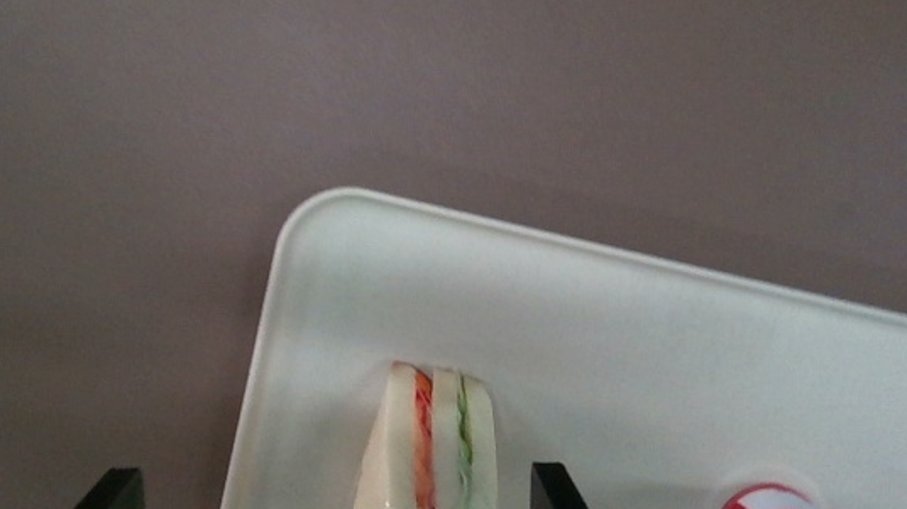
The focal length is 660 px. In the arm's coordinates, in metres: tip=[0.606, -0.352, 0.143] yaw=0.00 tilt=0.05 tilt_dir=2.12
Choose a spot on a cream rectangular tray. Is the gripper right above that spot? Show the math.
Cream rectangular tray: at (346, 259)
Going straight down, the gripper lands at: (363, 312)
Gap right in the image ~ -0.008 m
Gap up in the image ~ 0.025 m
Image right, in the arm's axes = (cos(yaw), sin(yaw)) = (cos(0.00), sin(0.00)) = (1.000, 0.000)
Image up, in the arm's axes = (-sin(yaw), cos(yaw)) = (0.000, 1.000)
Move = gap right * image right + gap up * image up = -0.008 * (1.000, 0.000) + 0.025 * (0.000, 1.000) = (-0.008, 0.025) m
New position = tip + move = (0.606, -0.352) + (-0.008, 0.025) = (0.598, -0.327) m
Length of the move = sqrt((-0.008)**2 + 0.025**2) = 0.026 m
Lined up (within 0.02 m)? 0.026 >= 0.02, so no
